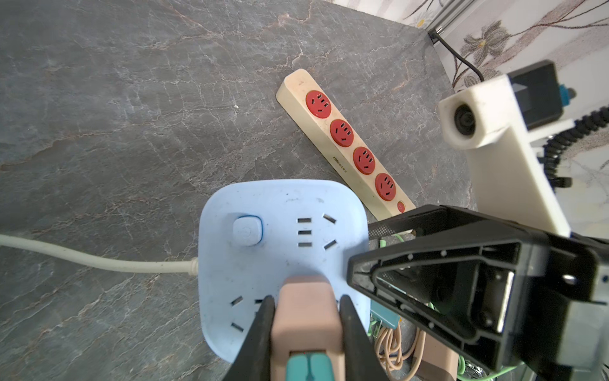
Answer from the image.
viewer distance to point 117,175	17.5 cm
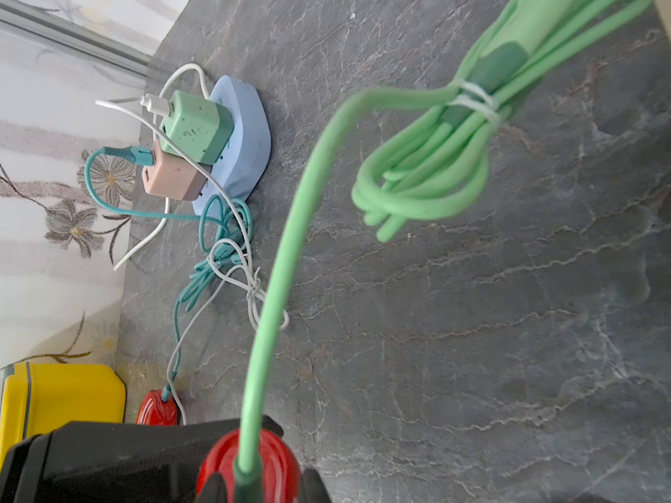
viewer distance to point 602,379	14.5 cm
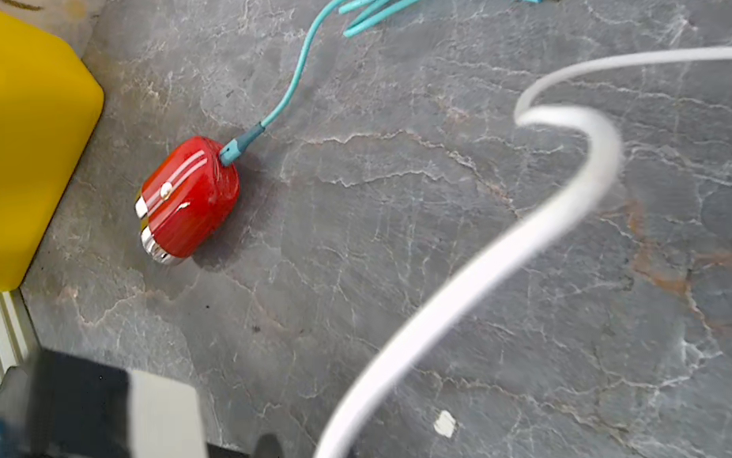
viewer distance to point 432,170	24.0 cm
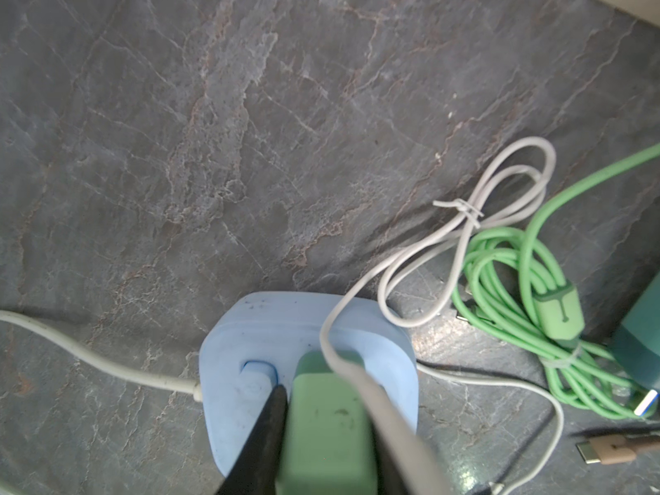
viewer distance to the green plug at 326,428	7.8 cm
